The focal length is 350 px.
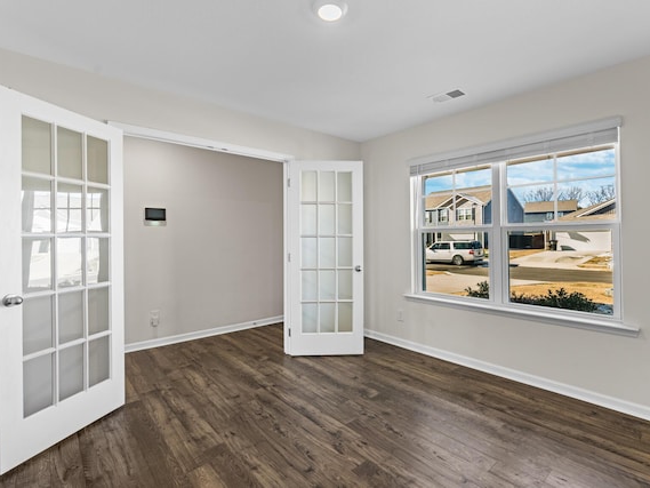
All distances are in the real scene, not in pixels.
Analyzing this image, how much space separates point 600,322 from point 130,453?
10.9 ft

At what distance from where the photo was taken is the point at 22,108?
6.82ft

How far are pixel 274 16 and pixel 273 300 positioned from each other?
3932 mm

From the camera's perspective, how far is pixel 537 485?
173 cm

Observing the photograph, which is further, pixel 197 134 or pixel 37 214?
pixel 197 134

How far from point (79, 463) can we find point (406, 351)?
9.53ft

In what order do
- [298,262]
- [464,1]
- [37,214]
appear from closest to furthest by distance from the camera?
1. [464,1]
2. [37,214]
3. [298,262]

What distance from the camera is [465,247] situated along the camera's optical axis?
352cm

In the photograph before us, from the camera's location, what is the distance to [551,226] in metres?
2.86

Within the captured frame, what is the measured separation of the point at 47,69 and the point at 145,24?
968mm

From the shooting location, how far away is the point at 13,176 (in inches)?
80.0

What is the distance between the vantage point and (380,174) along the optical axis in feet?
13.9

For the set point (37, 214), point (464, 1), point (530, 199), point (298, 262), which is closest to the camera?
point (464, 1)

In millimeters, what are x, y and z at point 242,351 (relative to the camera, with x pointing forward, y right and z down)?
(3930, -911, 1199)

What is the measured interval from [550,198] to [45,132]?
372 centimetres

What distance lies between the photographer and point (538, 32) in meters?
2.05

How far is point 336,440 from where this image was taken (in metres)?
2.18

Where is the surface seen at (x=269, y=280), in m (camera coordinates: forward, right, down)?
(5.21, -0.82, 0.54)

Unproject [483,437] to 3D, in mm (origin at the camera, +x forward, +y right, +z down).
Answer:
(2161, 1009, 1224)

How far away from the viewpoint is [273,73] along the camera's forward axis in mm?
2651

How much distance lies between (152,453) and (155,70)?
258cm

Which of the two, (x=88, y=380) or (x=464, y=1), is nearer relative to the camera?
(x=464, y=1)
